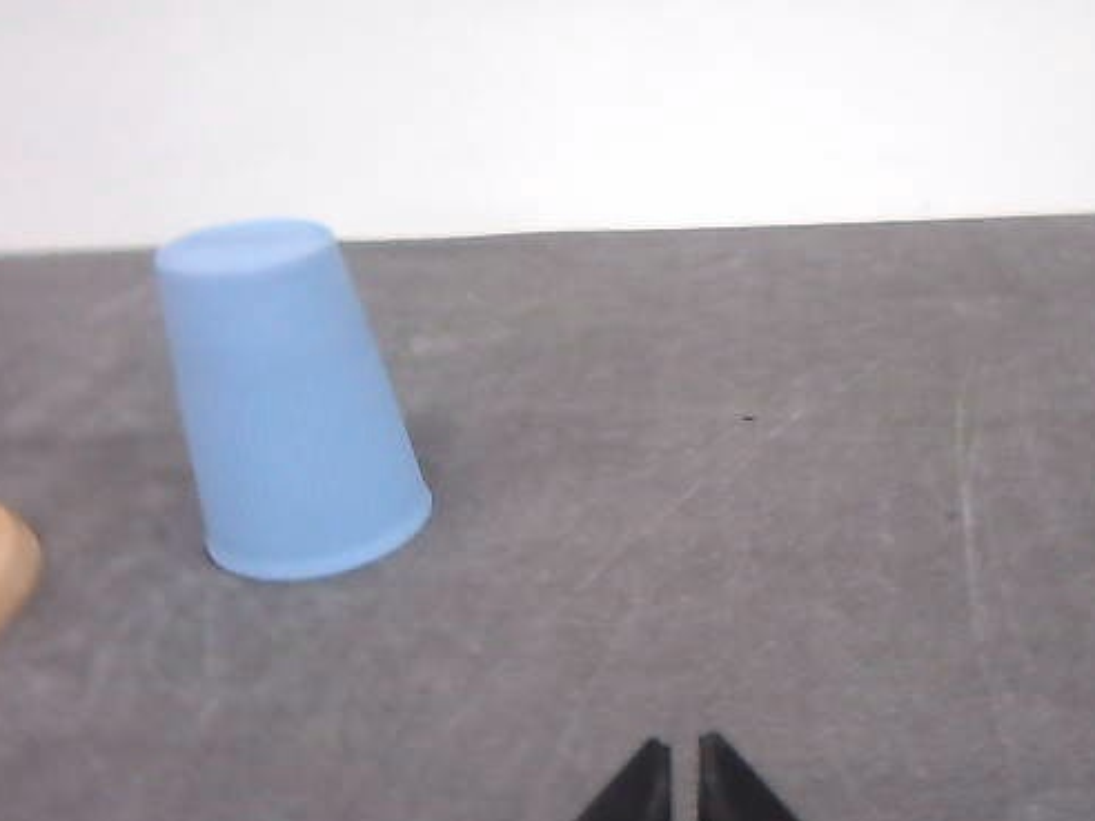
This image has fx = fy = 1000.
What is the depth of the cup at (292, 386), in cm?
34.4
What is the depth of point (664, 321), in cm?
55.3
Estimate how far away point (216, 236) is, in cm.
34.1
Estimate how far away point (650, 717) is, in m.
0.296
